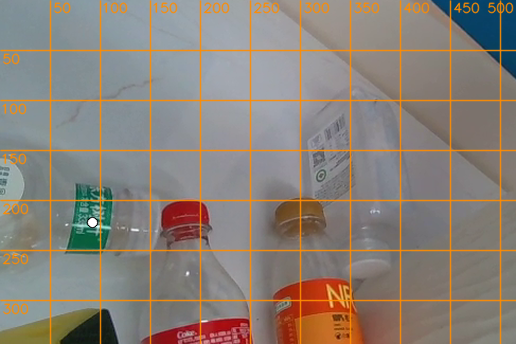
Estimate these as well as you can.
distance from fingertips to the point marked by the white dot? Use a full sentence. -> Right now, the point marked by the white dot is 17.8 cm from the gripper tips.
